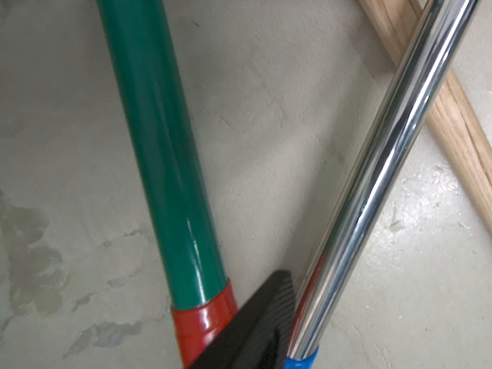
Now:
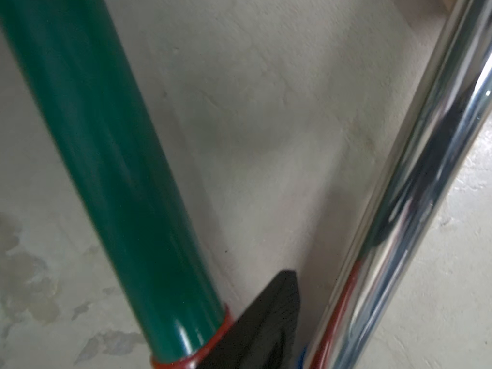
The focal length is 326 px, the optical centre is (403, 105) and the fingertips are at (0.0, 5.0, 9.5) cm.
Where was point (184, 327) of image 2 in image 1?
[201, 281]
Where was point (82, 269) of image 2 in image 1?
[93, 261]
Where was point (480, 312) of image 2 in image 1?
[421, 301]
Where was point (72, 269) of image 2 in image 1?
[84, 262]
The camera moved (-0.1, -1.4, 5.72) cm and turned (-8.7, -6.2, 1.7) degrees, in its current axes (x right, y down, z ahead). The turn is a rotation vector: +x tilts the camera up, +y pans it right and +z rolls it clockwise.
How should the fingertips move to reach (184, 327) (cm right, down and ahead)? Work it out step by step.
Same point in image 1: (201, 281)
Lens distortion: small
With the camera's turn undone = (201, 281) rotated by (8.7, 6.2, -1.7) degrees = (262, 219)
Shift in y = 219 - 327 = -108 px
Pixels from centre = 219 - 105 = 114 px
Depth = (focal length * move down - pixels from centre * move ahead) / shift = (326 * (-1.4) - 114 * 5.72) / (-108) = (-456.4 - 652.08) / (-108) = -1108.48 / (-108) = 10.3 cm
Right of the camera ≈ -6.9 cm
Down from the camera ≈ 6.6 cm
From the fingertips = (right, down, depth) - fingertips = (-6.9, 6.6, 10.3) - (0.0, 5.0, 9.5) = (-6.9, 1.6, 0.8) cm
Between the fingers? no
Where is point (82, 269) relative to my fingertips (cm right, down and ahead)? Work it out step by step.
Same point in image 1: (93, 261)
Lens distortion: small
With the camera's turn undone = (93, 261) rotated by (8.7, 6.2, -1.7) degrees = (172, 201)
Shift in x = 172 - 82 = 90 px
Pixels from centre = 172 - 403 = -231 px
Depth = (focal length * move right - pixels from centre * move ahead) / shift = (326 * (-0.1) - (-231) * 5.72) / 90 = (-32.6 - (-1321.32)) / 90 = 1288.72 / 90 = 14.3 cm
Right of the camera ≈ -14.1 cm
Down from the camera ≈ 6.8 cm
From the fingertips = (right, down, depth) - fingertips = (-14.1, 6.8, 14.3) - (0.0, 5.0, 9.5) = (-14.1, 1.8, 4.8) cm
Between the fingers? no
